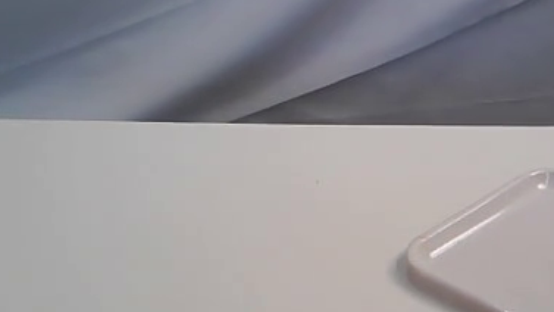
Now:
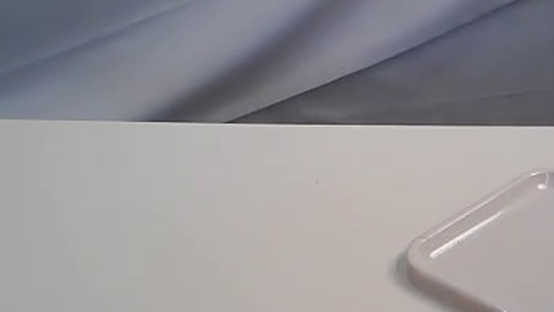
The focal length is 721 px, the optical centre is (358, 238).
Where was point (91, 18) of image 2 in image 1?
[94, 19]
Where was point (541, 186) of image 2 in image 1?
[541, 186]
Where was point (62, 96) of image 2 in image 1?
[64, 97]
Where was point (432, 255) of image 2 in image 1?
[432, 255]
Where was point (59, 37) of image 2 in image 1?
[61, 38]
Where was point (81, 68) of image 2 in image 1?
[83, 69]
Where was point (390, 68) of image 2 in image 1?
[391, 70]
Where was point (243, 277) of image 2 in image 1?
[243, 276]
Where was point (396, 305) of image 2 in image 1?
[395, 304]
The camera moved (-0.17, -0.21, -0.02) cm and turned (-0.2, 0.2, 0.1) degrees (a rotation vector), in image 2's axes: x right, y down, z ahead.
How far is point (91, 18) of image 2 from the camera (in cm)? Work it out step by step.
In image 1: (94, 19)
Lens distortion: small
Without the rotation = (94, 19) rotated by (0.2, -0.2, -0.1) degrees = (90, 16)
Shift in y = 16 - 18 = -2 px, too small to triangulate
Estimated depth ≈ 100.5 cm
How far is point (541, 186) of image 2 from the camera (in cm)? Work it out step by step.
In image 1: (541, 186)
Lens distortion: small
Without the rotation = (541, 186) rotated by (0.2, -0.2, -0.1) degrees = (538, 183)
Shift in x = 538 - 541 = -3 px, too small to triangulate
Estimated depth ≈ 58.5 cm
